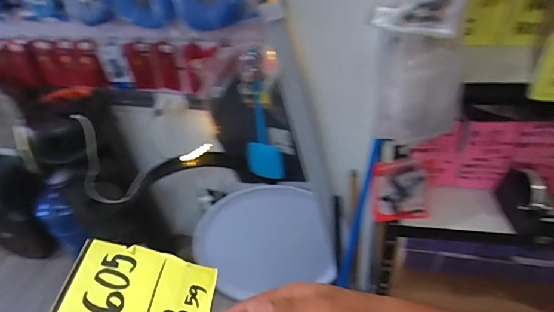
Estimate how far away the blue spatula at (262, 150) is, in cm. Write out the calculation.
Endpoints: (253, 81), (277, 179)
Physical span ≈ 32.5 cm
Apparent span = √((277 − 253)² + (179 − 81)²) = 101 px
Focal length ≈ 370 px
Distance from the camera = focal length × physical span / apparent span = 370 × 32.5 / 101 = 119.1 cm
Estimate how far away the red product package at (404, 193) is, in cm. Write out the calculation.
Endpoints: (400, 159), (400, 220)
Physical span ≈ 12.0 cm
Apparent span = 220 − 159 = 61 px
Distance from the camera = focal length × physical span / apparent span = 370 × 12.0 / 61 = 72.8 cm
